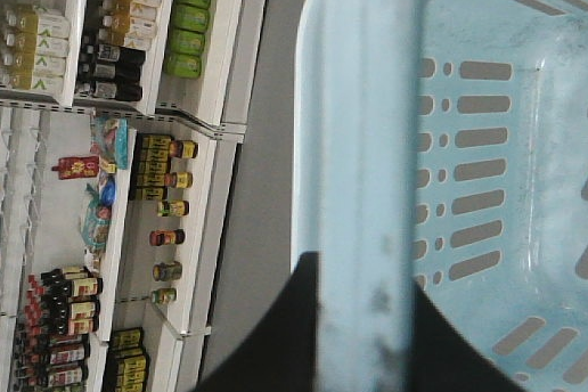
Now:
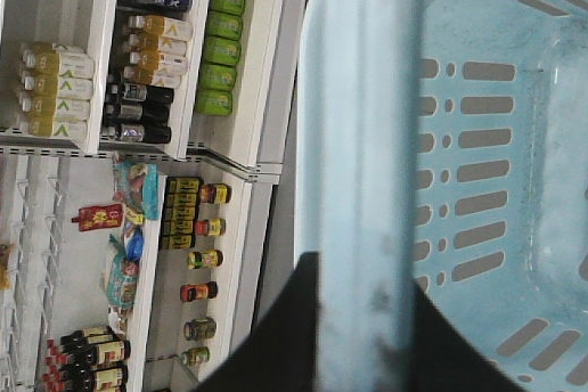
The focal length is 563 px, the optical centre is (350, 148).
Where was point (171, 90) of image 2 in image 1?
[143, 52]
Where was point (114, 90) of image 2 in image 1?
[90, 50]
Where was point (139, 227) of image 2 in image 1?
[112, 175]
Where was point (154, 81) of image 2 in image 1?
[126, 43]
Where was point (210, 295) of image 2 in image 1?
[177, 241]
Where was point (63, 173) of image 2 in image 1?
[43, 125]
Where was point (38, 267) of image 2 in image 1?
[20, 209]
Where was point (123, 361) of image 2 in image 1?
[96, 296]
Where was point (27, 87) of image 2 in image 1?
[9, 43]
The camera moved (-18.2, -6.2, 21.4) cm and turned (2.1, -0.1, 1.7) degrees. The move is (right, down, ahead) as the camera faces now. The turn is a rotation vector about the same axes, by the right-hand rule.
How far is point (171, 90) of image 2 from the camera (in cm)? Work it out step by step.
Match in image 1: (143, 52)
Lens distortion: small
With the camera's turn undone = (143, 52) rotated by (-2.1, 0.1, -1.7) degrees = (143, 79)
Disparity in x = 143 − 171 = -28 px
Pixels from centre = 143 − 350 = -207 px
Depth = (focal length × move right − pixels from centre × move ahead) ÷ disparity = (563 × (-18.2) − (-207) × 21.4) ÷ (-28) = (-10246.6 − (-4429.8)) ÷ (-28) = -5816.8 ÷ (-28) = 207.7 cm
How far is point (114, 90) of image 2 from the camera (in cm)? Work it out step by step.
Match in image 1: (90, 50)
Lens distortion: small
With the camera's turn undone = (90, 50) rotated by (-2.1, 0.1, -1.7) degrees = (90, 79)
Disparity in x = 90 − 114 = -24 px
Pixels from centre = 90 − 350 = -260 px
Depth = (focal length × move right − pixels from centre × move ahead) ÷ disparity = (563 × (-18.2) − (-260) × 21.4) ÷ (-24) = (-10246.6 − (-5564)) ÷ (-24) = -4682.6 ÷ (-24) = 195.1 cm
